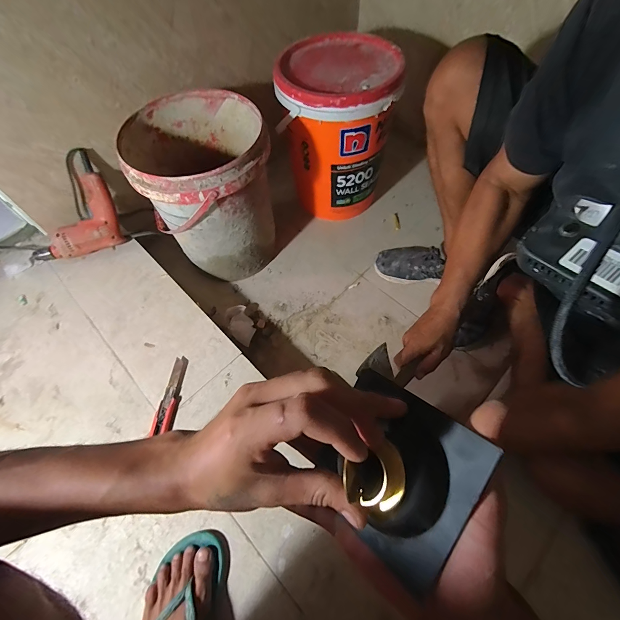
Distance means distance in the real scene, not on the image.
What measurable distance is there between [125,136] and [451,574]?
0.890 meters

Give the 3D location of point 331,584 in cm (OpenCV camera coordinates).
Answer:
(3.3, 43.2, 49.8)

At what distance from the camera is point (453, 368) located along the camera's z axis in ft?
2.508

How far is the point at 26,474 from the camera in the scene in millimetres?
222

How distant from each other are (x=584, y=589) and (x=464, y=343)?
1.499ft

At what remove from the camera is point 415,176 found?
1120mm

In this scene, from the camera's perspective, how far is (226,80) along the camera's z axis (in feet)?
2.996

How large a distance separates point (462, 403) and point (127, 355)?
75.7cm

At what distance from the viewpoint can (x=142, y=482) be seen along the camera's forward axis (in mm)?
207

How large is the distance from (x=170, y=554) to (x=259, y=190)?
725mm

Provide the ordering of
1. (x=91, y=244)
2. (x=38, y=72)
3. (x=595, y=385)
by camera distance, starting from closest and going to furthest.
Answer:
(x=595, y=385) < (x=38, y=72) < (x=91, y=244)

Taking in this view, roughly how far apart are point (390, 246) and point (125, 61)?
2.618 ft

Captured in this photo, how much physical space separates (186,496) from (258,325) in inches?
25.09

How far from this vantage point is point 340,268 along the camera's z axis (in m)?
0.927

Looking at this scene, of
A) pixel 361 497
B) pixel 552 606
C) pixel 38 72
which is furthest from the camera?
pixel 38 72

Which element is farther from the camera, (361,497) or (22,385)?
(22,385)

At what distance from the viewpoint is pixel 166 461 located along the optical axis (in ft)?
0.703

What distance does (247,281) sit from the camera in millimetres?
924

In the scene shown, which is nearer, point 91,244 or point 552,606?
point 552,606

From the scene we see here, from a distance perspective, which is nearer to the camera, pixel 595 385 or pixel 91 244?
pixel 595 385

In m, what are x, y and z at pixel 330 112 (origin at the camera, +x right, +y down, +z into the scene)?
(0.045, -0.438, 0.702)

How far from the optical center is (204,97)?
0.759 m

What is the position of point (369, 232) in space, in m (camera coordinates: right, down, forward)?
(0.183, -0.237, 0.969)
